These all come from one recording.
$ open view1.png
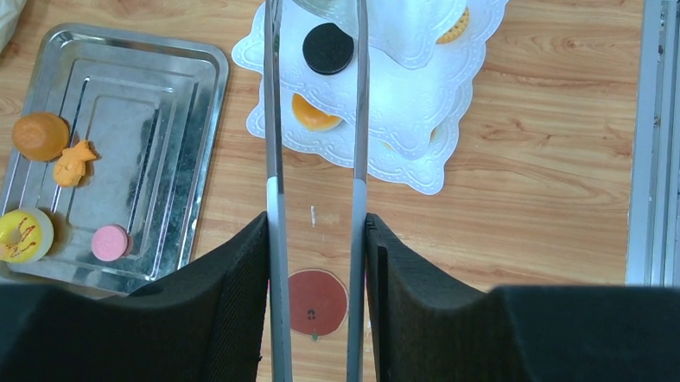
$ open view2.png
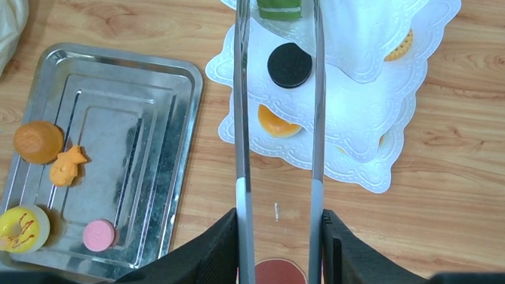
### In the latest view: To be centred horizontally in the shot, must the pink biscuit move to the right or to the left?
Right

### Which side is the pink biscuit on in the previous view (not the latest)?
Left

